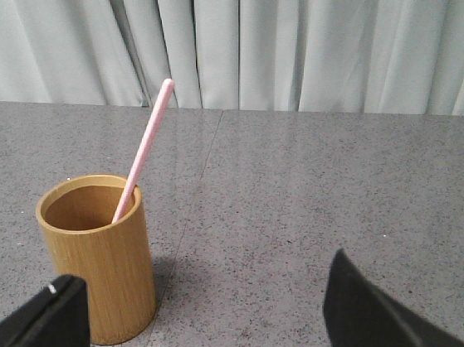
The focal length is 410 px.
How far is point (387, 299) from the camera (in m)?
0.092
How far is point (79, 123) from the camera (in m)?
0.751
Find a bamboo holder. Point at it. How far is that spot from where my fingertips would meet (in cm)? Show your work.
Where the fingertips would meet: pixel (206, 301), depth ≈ 11.7 cm
Bamboo holder: pixel (101, 252), depth ≈ 30.6 cm
Ahead = object depth − fingertip depth = 30.6 − 11.7 = 18.9 cm
Right of the fingertips ≈ -7.3 cm
Down from the fingertips ≈ 1.5 cm
Total distance = √(ahead² + right² + down²) = √(18.9² + (-7.3)² + 1.5²) = 20.3 cm
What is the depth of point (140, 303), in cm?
35.9
